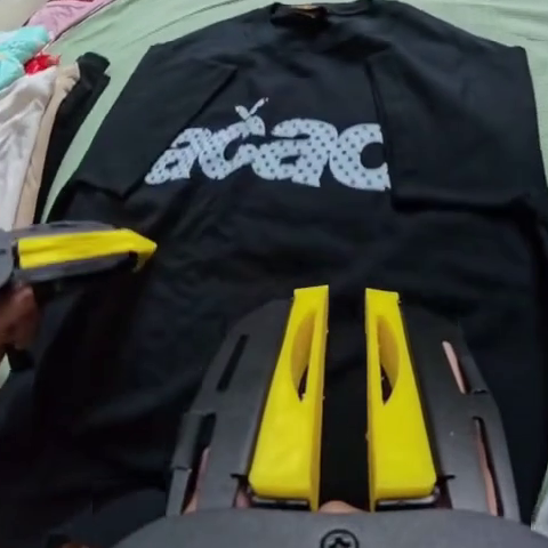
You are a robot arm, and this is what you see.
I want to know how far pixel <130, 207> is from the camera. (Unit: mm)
356mm
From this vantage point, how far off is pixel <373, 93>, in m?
0.310m
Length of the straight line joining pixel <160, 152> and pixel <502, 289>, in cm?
39.3cm
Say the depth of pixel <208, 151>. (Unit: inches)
13.7in
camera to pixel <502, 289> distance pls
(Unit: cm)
20.5cm
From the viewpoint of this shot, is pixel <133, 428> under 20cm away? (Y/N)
N
